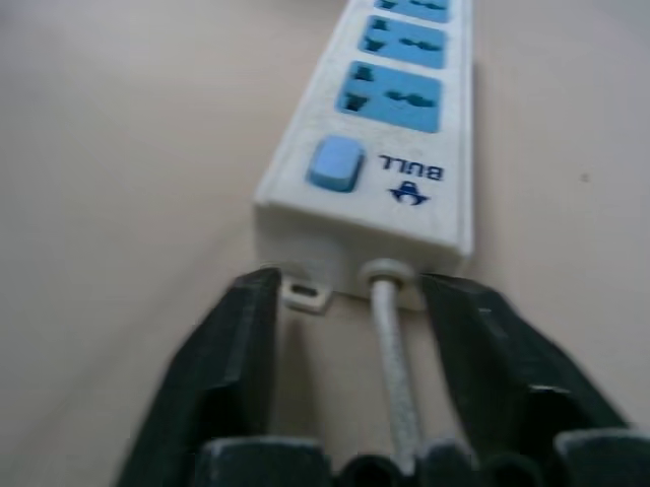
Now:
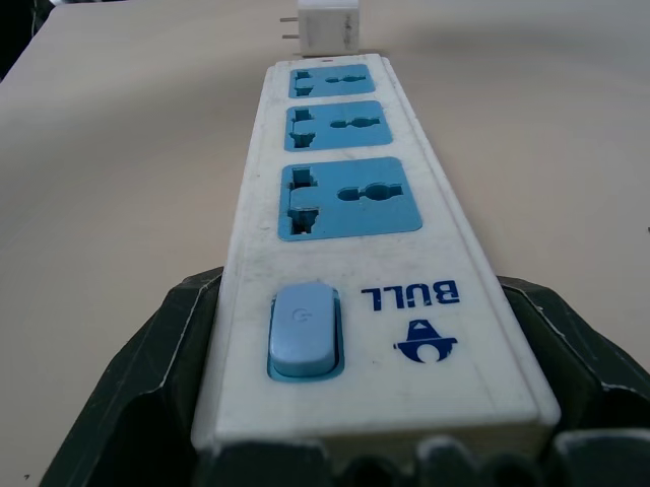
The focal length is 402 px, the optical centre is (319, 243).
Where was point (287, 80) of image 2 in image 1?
out of view
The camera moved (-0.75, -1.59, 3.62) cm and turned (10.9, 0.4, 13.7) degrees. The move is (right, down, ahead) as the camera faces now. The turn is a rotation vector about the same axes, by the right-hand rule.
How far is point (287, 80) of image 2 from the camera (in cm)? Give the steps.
Same point in image 1: out of view, so can't triangulate
Depth by eye ~ 16.1 cm
